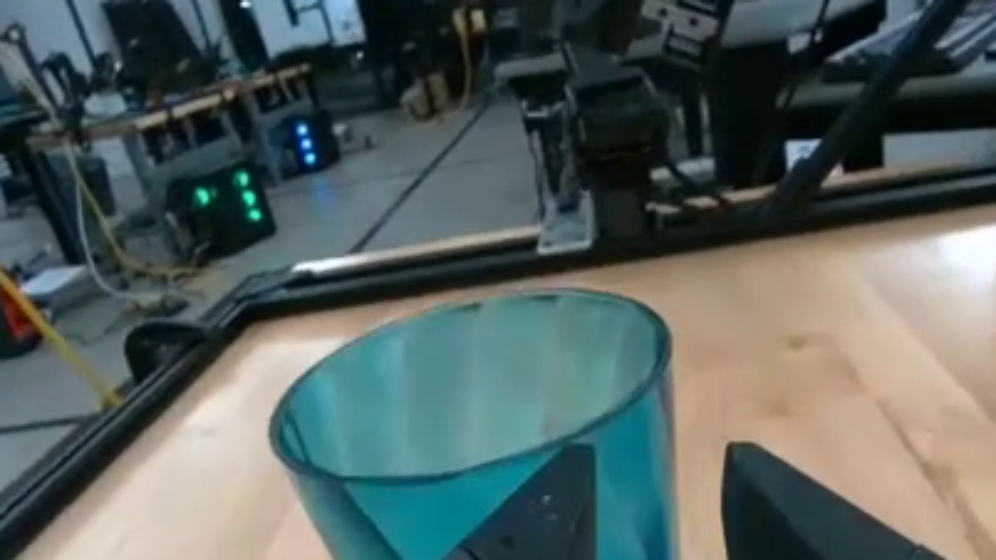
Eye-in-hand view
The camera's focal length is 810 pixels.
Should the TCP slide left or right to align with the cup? left
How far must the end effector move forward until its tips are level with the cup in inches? 3.9
